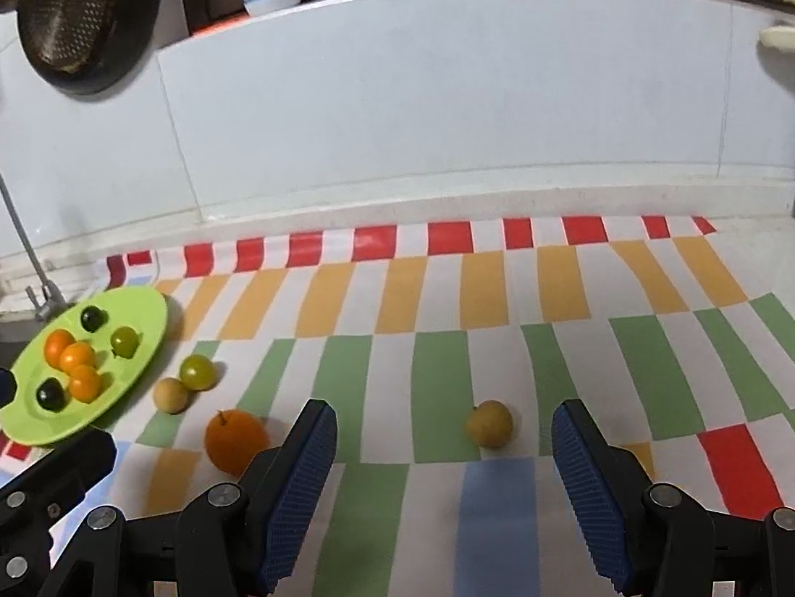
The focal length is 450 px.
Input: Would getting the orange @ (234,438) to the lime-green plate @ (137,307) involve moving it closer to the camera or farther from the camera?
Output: Farther
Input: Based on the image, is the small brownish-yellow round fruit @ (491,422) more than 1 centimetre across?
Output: Yes
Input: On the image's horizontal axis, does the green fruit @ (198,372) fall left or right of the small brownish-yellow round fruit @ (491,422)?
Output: Left
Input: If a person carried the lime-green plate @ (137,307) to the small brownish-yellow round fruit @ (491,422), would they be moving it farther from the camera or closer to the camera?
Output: Closer
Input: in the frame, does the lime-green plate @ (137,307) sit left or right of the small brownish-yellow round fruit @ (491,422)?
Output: Left
